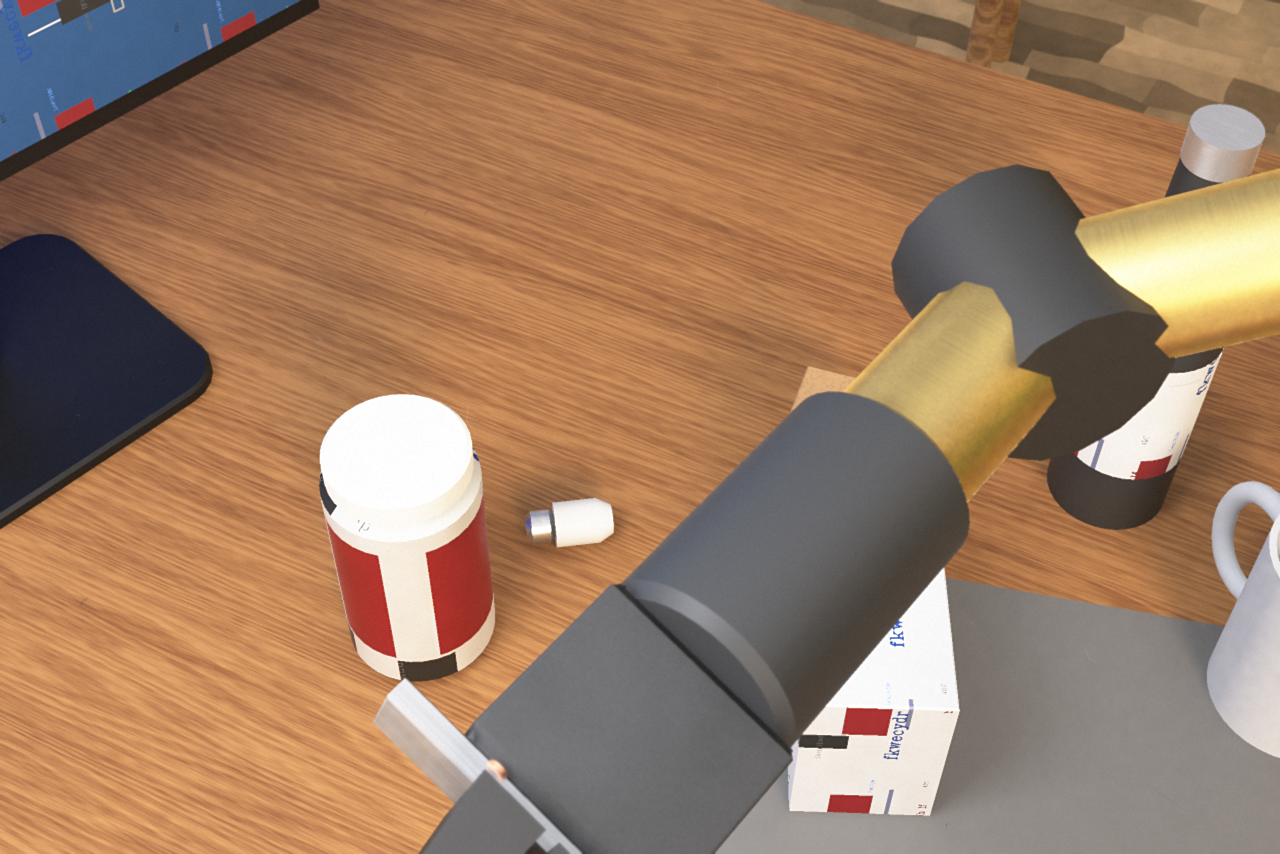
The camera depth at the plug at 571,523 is 81.8 centimetres.
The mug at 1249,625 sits 73.1 centimetres from the camera.
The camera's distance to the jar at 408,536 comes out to 69.4 centimetres.
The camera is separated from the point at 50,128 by 82.8 centimetres.
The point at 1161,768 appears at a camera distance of 75.3 centimetres.
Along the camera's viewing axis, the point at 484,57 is 109.6 centimetres out.
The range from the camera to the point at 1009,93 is 107.5 centimetres.
